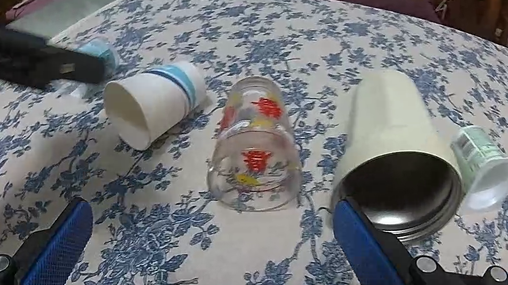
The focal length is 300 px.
To widen the gap between the white paper cup @ 142,105 and the plastic cup @ 256,160 by moving only the plastic cup @ 256,160, should it be shoved right or left in the image? Return JSON.
Answer: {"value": "right"}
Reading the image from its left edge, does the plastic cup @ 256,160 come later than the white paper cup @ 142,105? Return JSON.
Answer: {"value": "yes"}
